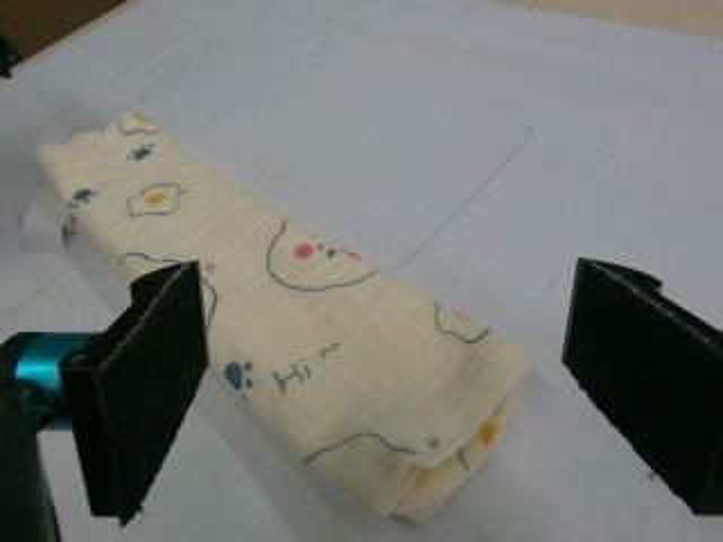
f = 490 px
Operator: For the surface at (222, 254) and the cloth located at (308, 339), whose distance to the camera is larger?
a) the cloth located at (308, 339) b) the surface at (222, 254)
Robot: b)
Operator: What's the depth to the surface at (523, 143)?
a) 12.8 cm b) 49.6 cm c) 25.2 cm
Robot: c)
Operator: Is the surface at (362, 120) in excess of 20 cm from the lens?
a) No b) Yes
Robot: b)
Operator: I'm trying to tell which is farther from the camera, the surface at (475, 425) or the surface at (703, 450).
a) the surface at (703, 450) b) the surface at (475, 425)
Robot: b)
Operator: what depth is the surface at (385, 283) at
a) 18.9 cm b) 38.3 cm
Robot: a)
Operator: From the camera, how far is the surface at (439, 506)?
a) 15.5 cm b) 27.5 cm
Robot: a)
